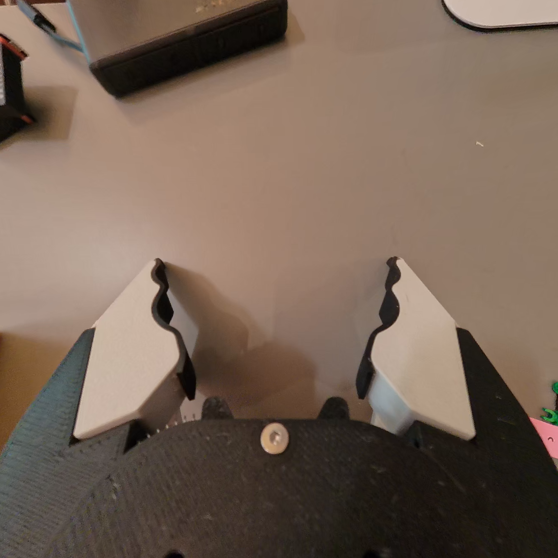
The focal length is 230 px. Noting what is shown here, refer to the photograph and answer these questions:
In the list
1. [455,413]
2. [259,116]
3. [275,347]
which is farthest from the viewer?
[259,116]

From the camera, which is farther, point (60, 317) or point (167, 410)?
point (60, 317)

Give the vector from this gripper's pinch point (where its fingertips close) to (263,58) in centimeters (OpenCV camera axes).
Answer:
(-1.1, -14.0, 1.1)

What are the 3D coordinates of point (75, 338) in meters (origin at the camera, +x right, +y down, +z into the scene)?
(-0.119, 0.035, 0.137)

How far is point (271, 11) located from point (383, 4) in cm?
8.9

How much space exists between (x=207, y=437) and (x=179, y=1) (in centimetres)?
22.9

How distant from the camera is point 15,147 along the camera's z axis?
0.155 meters

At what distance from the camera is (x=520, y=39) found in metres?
0.165

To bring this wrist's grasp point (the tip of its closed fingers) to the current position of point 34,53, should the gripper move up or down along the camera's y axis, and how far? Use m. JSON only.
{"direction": "up", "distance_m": 0.145}

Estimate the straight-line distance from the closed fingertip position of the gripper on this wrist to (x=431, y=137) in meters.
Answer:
0.128

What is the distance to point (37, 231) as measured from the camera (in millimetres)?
147

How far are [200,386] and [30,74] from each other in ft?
0.795

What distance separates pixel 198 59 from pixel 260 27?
4.5 cm

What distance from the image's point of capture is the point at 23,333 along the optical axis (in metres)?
0.138

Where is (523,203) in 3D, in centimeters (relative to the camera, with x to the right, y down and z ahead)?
(15.5, -4.7, 14.8)

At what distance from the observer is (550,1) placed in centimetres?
16.4

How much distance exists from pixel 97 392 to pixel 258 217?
0.116 m

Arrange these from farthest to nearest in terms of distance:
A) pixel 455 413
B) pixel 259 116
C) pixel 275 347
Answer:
pixel 259 116
pixel 275 347
pixel 455 413

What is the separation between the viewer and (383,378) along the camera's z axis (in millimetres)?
66

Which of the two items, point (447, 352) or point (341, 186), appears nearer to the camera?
point (447, 352)

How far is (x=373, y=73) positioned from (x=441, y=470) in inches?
8.52

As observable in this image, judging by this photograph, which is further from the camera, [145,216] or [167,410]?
[145,216]

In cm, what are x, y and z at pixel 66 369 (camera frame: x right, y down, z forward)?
(-6.2, 2.6, 6.8)

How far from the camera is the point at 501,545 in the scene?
3.9 centimetres

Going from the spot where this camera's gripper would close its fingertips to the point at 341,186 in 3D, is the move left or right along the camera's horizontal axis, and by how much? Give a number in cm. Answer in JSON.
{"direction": "right", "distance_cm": 4.0}

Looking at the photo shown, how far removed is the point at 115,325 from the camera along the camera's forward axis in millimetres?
83

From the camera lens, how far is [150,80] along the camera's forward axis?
15.6cm
